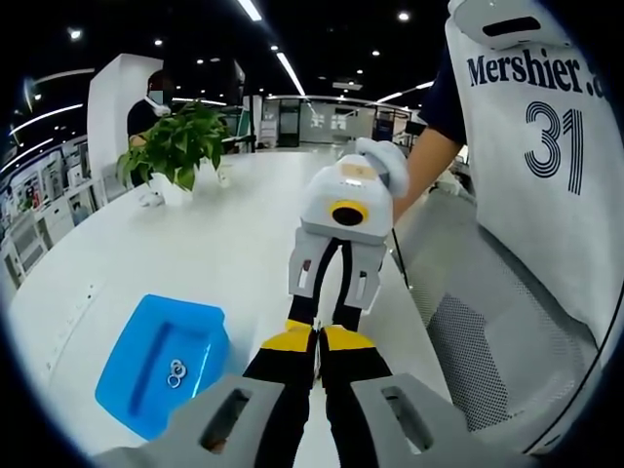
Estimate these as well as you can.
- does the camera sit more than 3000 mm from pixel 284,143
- yep
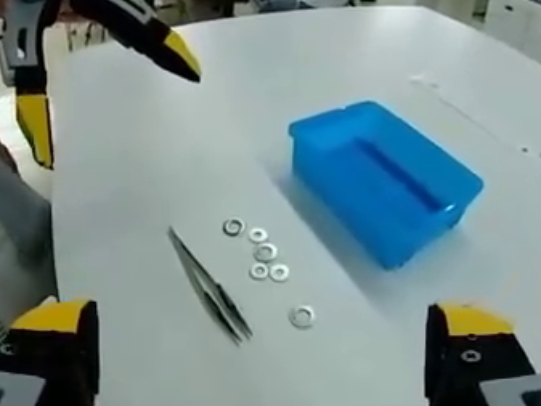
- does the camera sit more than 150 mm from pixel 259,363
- yep
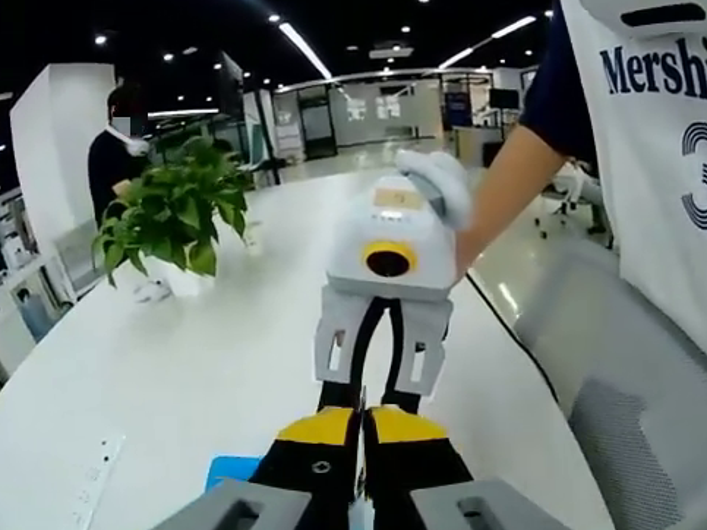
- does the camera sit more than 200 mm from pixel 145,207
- yep
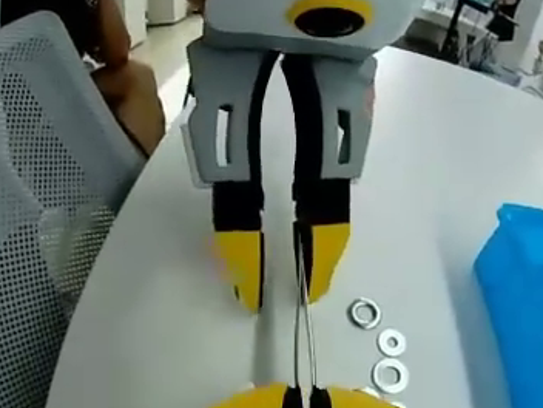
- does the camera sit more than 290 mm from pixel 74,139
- nope
